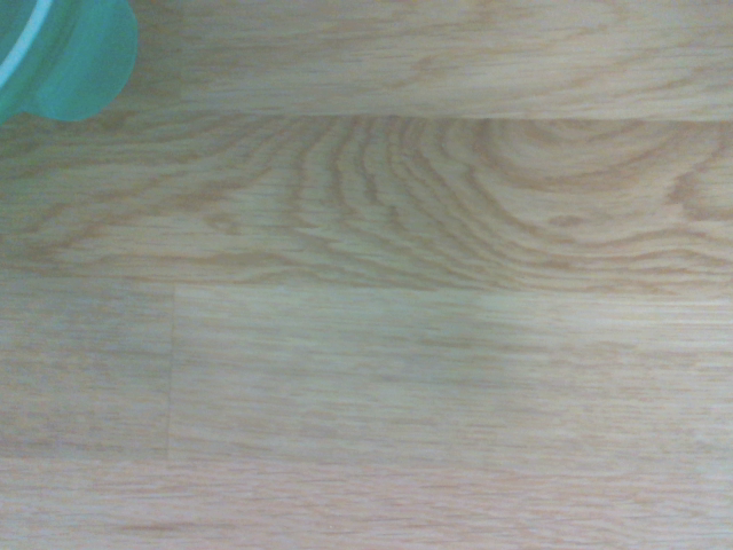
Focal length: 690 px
Tell me the distance between the camera and the spot at (631, 376). (Unit: cm) Round it. Write numbers in words. -> Twenty-one centimetres.
Tell me the distance between the camera and the spot at (466, 158). (Unit: cm) Round it. Write numbers in words. -> Twenty-one centimetres.
Tell me the distance between the camera and the spot at (352, 287). (Unit: cm) Round it. Write numbers in words. -> Twenty-one centimetres.
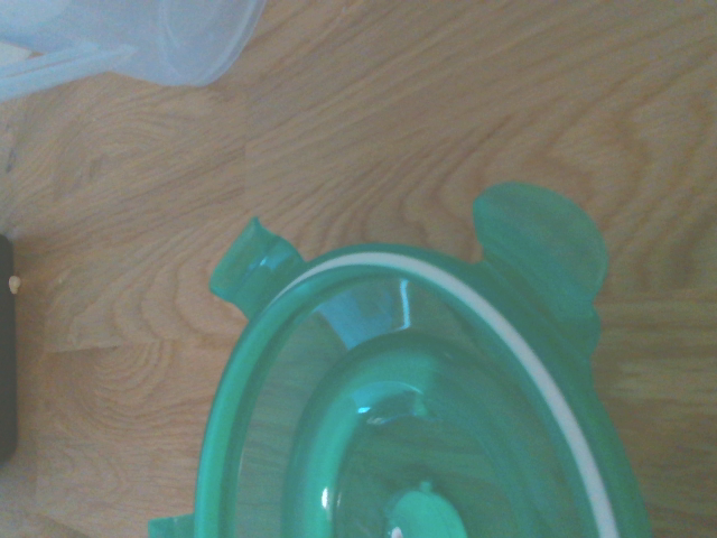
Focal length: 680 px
Tell me the distance between the camera and the spot at (545, 127). (Unit: cm) Round it. Write numbers in words. -> Sixteen centimetres.
Tell me the distance between the camera and the spot at (523, 226). (Unit: cm) Round it. Write numbers in words. -> Sixteen centimetres.
Tell me the distance between the camera and the spot at (66, 291). (Unit: cm) Round it. Write numbers in words. -> Forty centimetres.
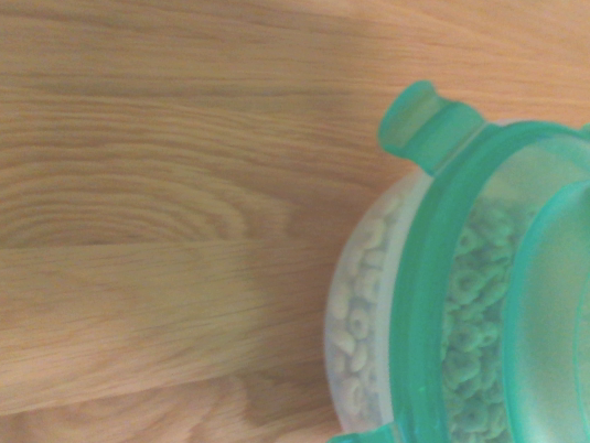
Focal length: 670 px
Tell me the distance between the camera and the spot at (579, 12). (Unit: cm) Round it. Write numbers in words. -> Forty-three centimetres.
Tell me the distance between the camera and the spot at (310, 35). (Unit: cm) Round it. Write numbers in words. -> Thirty centimetres.
Tell me the distance between the camera and the spot at (149, 185). (Unit: cm) Round it. Write numbers in words. -> Twenty-five centimetres.
